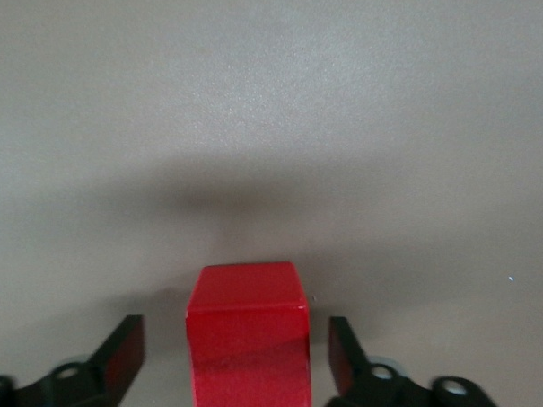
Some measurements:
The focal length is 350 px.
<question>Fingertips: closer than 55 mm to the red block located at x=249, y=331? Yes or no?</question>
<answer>yes</answer>
